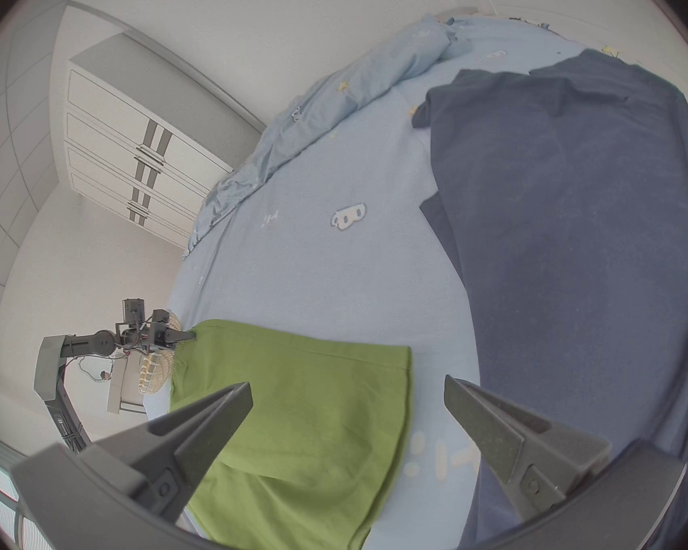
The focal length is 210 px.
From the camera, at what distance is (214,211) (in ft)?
2.652

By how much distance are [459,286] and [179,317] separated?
88.2 centimetres

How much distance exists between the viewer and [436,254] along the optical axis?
0.164 meters

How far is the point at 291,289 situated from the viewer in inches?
10.39

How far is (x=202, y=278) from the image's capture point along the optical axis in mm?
603

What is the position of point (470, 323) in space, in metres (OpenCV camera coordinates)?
(0.085, 0.032, 0.126)

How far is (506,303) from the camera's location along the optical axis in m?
0.110

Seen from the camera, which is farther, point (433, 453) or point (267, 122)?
point (267, 122)

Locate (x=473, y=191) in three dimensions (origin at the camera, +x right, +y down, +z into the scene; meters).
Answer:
(0.108, -0.071, 0.153)

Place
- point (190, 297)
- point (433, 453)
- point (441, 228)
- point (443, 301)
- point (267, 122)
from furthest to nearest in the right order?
point (267, 122)
point (190, 297)
point (441, 228)
point (443, 301)
point (433, 453)

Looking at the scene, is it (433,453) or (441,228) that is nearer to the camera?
(433,453)

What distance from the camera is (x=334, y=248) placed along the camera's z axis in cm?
24.5

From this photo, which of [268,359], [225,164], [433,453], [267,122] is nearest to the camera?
[433,453]

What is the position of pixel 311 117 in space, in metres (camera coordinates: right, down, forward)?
(-0.083, -0.405, 0.460)

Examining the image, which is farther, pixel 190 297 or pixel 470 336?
pixel 190 297

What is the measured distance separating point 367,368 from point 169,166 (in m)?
1.765

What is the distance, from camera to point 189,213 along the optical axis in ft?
5.129

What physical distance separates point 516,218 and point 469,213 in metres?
0.037

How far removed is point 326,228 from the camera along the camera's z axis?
10.71 inches

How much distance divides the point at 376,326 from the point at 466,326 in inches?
2.77

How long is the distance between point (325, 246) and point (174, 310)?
0.927m

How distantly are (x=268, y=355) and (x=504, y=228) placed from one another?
10.34 inches

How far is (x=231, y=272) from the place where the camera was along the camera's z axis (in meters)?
0.434
